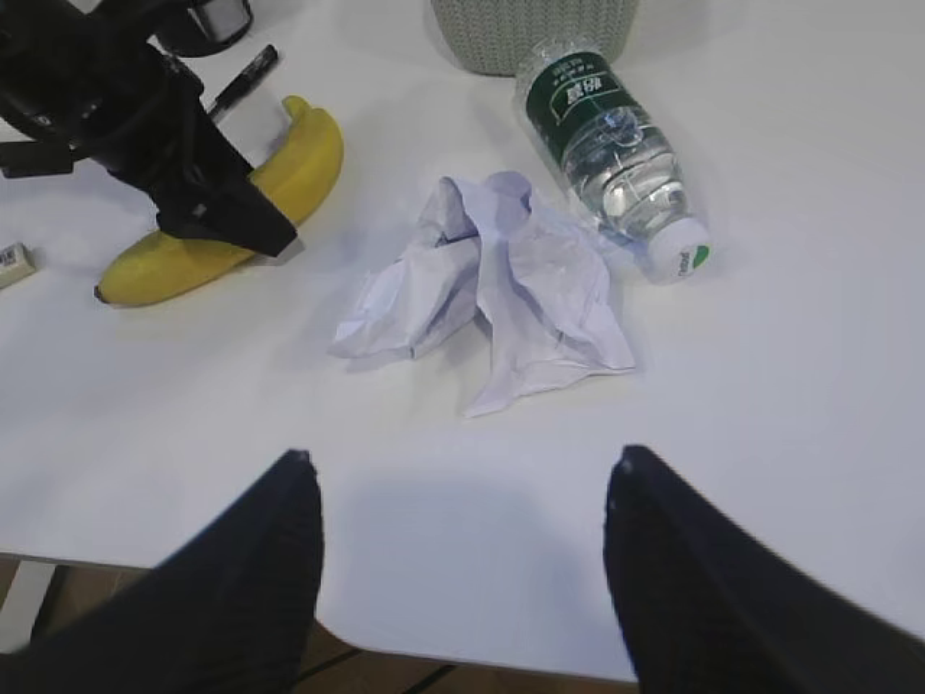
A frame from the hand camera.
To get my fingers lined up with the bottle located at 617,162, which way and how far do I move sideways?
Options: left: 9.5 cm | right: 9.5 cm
right: 9.5 cm

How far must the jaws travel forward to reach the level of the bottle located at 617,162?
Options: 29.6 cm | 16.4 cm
29.6 cm

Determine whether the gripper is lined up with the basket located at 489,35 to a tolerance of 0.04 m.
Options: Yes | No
No

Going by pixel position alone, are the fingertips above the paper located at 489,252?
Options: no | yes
no

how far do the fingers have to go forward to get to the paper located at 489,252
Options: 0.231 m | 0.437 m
0.231 m

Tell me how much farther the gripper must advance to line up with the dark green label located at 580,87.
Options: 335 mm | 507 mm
335 mm

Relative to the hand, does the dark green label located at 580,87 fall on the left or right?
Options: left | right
right

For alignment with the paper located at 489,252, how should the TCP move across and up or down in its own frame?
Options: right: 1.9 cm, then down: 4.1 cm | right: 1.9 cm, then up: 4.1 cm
right: 1.9 cm, then down: 4.1 cm

